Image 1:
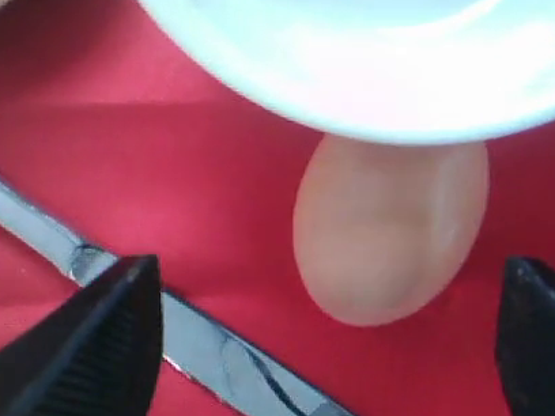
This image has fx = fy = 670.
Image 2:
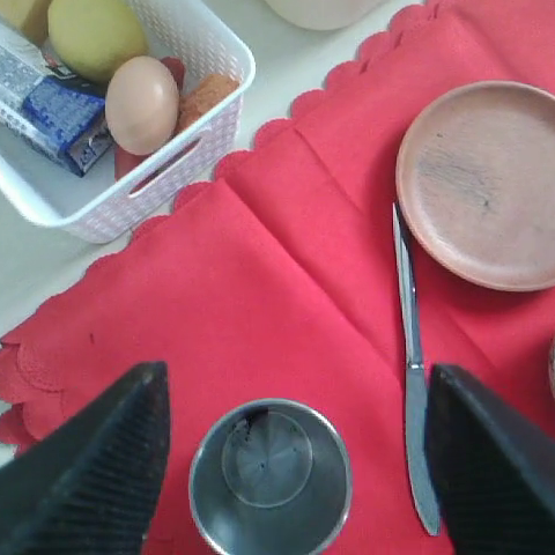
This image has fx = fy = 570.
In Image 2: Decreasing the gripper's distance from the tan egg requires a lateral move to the left.
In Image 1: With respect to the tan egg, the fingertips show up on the left side of the frame.
